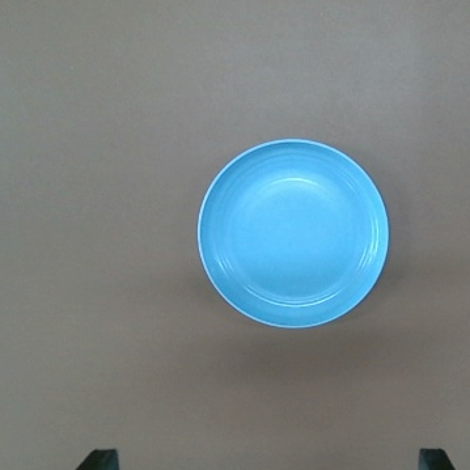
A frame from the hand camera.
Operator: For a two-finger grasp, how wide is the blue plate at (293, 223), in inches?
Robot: Roughly 7.8 inches.
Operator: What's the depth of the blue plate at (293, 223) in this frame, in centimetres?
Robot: Roughly 54.2 centimetres.
